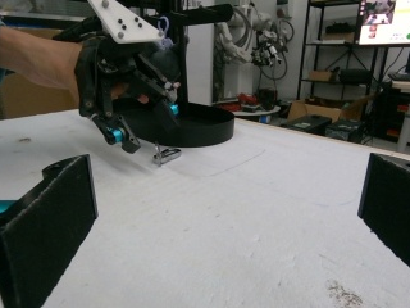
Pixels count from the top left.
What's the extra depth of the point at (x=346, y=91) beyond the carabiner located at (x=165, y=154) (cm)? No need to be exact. 254
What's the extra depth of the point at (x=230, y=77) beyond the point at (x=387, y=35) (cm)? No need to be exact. 173
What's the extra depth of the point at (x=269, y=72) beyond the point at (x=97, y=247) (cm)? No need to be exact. 328
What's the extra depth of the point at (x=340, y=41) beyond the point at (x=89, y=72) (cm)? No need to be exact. 237
